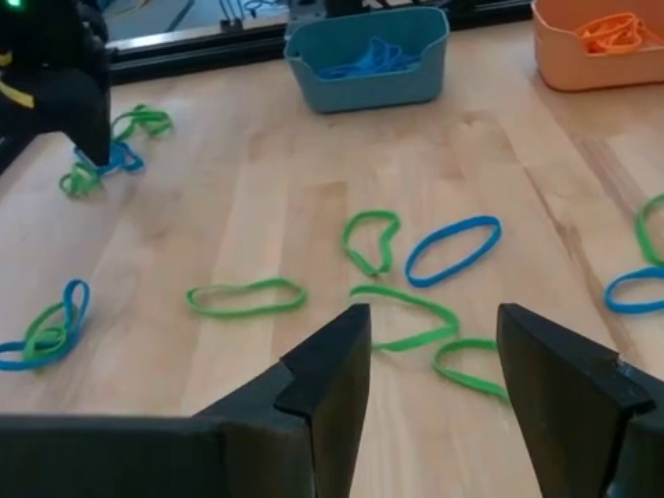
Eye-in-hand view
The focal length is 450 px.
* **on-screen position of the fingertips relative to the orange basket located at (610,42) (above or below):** below
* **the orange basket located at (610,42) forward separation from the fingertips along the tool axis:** 34.8 cm
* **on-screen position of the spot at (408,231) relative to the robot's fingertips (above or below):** above
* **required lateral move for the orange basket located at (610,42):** right
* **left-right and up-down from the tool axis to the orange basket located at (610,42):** right 18.4 cm; up 9.8 cm
